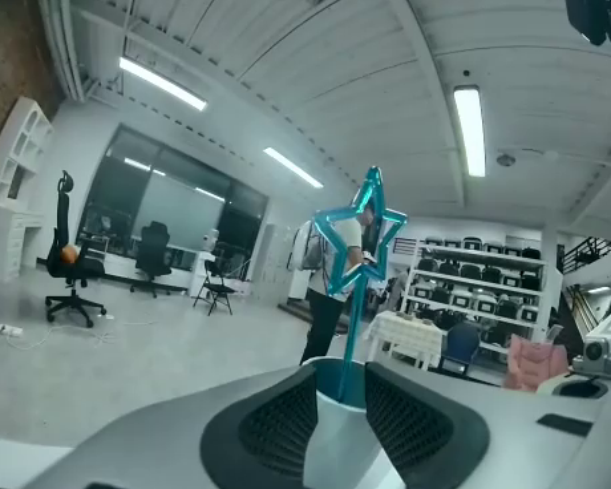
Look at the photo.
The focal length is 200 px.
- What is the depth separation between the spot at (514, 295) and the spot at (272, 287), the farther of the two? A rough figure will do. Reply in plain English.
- How much farther the spot at (272, 287) is than the spot at (514, 295) from the camera: 9 feet.
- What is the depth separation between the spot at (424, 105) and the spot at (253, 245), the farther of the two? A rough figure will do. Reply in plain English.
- How much farther the spot at (253, 245) is than the spot at (424, 105) from the camera: 11 feet.
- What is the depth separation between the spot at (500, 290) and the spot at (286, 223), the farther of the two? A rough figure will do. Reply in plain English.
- How much farther the spot at (286, 223) is than the spot at (500, 290) from the camera: 11 feet.
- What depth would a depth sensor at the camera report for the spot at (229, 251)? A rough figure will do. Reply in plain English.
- From the lens, the spot at (229, 251) is about 15 feet away.
